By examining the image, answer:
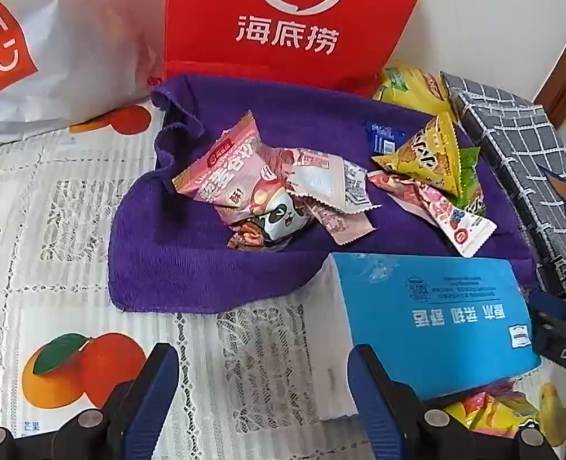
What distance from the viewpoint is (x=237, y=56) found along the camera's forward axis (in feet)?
0.99

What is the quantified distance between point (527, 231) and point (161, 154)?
0.37 meters

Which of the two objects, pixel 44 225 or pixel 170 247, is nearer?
pixel 170 247

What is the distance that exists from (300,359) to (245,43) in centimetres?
27.7

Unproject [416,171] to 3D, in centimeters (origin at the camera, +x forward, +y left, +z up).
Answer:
(28.6, -11.7, 5.3)

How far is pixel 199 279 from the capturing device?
0.19 m

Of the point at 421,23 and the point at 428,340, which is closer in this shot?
the point at 428,340

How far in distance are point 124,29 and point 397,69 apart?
1.062 ft

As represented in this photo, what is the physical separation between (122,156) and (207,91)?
10.4cm

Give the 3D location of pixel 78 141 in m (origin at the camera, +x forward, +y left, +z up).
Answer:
(0.270, 0.184, 0.085)

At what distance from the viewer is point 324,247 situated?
243 mm

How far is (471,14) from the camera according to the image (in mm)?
399

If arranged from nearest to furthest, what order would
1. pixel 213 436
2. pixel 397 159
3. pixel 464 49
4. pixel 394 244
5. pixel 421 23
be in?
pixel 213 436 < pixel 394 244 < pixel 397 159 < pixel 421 23 < pixel 464 49

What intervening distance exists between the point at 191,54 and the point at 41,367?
0.950ft

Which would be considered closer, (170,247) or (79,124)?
(170,247)

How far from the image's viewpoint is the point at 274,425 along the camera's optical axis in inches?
6.92

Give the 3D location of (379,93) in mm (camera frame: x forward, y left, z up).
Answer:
(372, -113, 160)

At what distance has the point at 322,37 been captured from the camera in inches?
11.68

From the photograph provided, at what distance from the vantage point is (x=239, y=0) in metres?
0.26

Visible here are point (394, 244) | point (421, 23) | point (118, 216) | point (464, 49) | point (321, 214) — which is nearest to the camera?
point (118, 216)

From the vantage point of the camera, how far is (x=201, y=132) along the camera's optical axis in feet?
0.91

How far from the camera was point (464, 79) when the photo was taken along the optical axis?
16.79 inches

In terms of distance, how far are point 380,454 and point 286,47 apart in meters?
0.33
